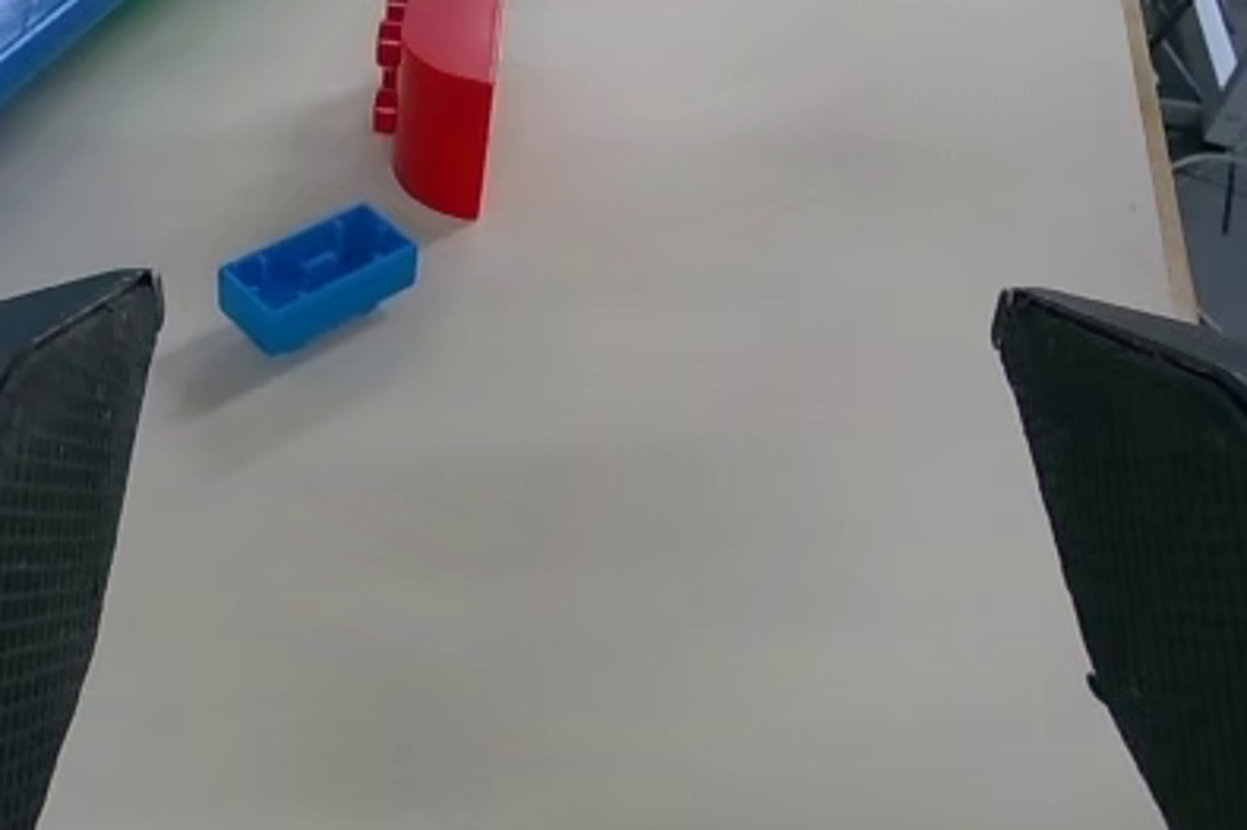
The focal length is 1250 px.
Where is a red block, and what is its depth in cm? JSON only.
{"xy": [443, 17], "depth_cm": 23.9}
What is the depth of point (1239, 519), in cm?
7.0
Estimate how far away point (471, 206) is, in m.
0.245
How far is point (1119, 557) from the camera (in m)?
0.082
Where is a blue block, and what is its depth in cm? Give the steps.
Position in the image: (288, 291)
Edges: (232, 321), (405, 235)
Apparent span = sqrt((405 - 232)^2 + (321 - 235)^2) = 193 px
True span: about 3.2 cm
Distance = focal length * true span / apparent span = 1250 * 3.2 / 193 = 20.7 cm
